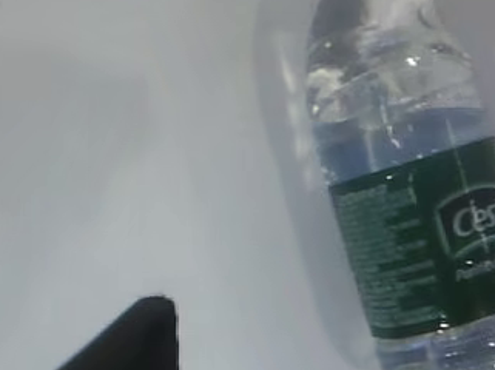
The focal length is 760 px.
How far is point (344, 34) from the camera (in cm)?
24.7
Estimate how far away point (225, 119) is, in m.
0.287
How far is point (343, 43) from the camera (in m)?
0.247
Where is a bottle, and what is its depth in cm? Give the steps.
Position in the image: (406, 144)
Opposite edges: (326, 178), (491, 128)
Span in the image = sqrt((491 - 326)^2 + (178 - 128)^2) = 172 px
Real span ≈ 5.7 cm
Distance from the camera = focal length * real span / span in the image = 760 * 5.7 / 172 = 25.2 cm
